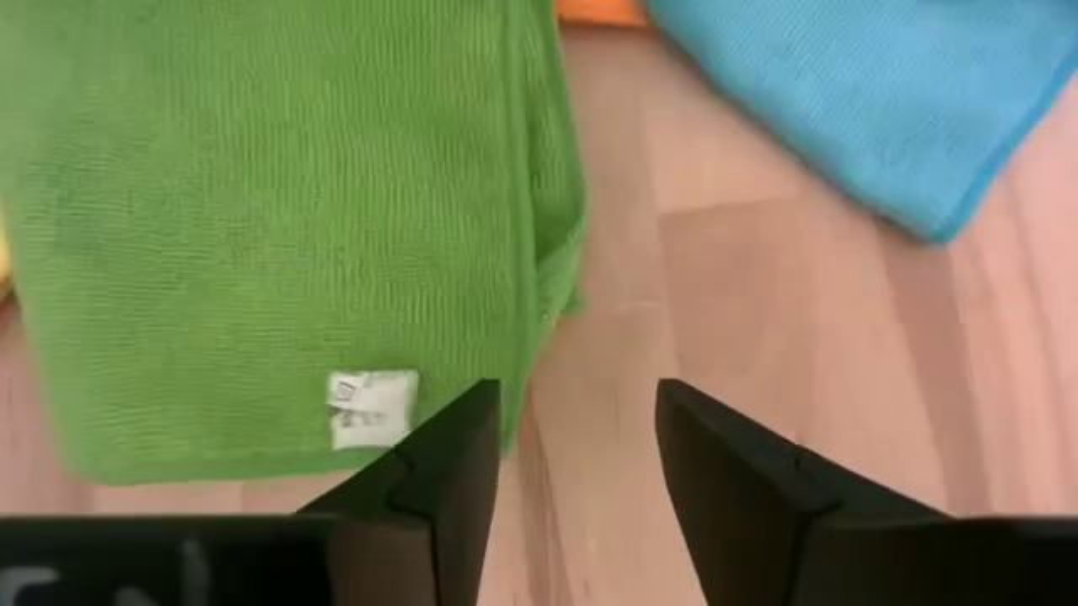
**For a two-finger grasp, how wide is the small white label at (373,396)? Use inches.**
Approx. 0.8 in

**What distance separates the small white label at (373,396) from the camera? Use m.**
Approx. 0.152 m

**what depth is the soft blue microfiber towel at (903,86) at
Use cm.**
Approx. 17.4 cm

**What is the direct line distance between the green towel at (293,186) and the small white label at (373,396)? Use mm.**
Approx. 61 mm

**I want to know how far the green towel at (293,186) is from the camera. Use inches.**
Approx. 5.9 in

